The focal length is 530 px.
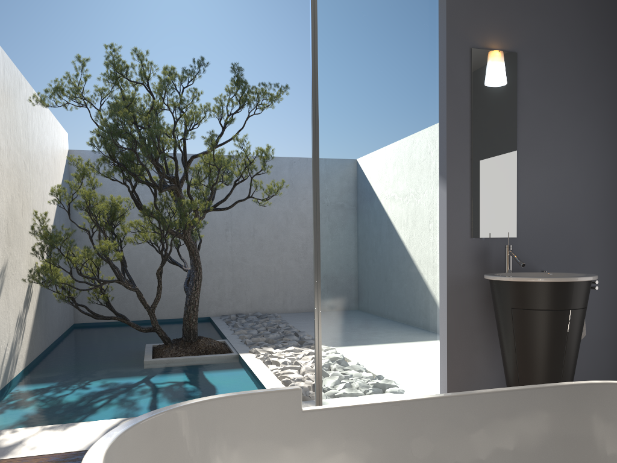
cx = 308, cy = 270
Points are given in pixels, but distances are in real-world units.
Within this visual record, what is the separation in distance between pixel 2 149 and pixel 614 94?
504 cm

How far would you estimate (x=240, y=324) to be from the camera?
8.11 metres

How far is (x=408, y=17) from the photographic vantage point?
357 centimetres

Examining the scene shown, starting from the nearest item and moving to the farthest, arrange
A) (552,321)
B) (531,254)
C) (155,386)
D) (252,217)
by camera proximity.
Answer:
(552,321), (531,254), (155,386), (252,217)

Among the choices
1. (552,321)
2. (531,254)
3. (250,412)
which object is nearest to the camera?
(250,412)

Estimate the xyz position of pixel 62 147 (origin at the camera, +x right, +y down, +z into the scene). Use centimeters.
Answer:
(-364, -182, 790)

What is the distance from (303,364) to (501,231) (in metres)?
2.46

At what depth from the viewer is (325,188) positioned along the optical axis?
3456 millimetres

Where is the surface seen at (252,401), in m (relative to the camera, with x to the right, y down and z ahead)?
(-0.17, 0.41, 1.66)

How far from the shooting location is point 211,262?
29.8 ft

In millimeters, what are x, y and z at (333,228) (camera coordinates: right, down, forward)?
(163, -274, 3481)

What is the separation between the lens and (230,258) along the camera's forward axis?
9158mm

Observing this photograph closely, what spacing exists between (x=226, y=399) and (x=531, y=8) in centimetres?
352

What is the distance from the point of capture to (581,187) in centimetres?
387

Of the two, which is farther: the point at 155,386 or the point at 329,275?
the point at 155,386

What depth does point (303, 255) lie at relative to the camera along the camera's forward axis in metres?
9.51

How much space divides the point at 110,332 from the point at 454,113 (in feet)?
20.1

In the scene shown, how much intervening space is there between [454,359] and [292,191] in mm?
6245

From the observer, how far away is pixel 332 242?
11.4ft

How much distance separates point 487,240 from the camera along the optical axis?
12.0ft

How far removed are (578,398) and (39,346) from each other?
570 centimetres

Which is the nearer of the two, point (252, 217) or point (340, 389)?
point (340, 389)

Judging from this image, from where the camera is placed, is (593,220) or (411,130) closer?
(411,130)
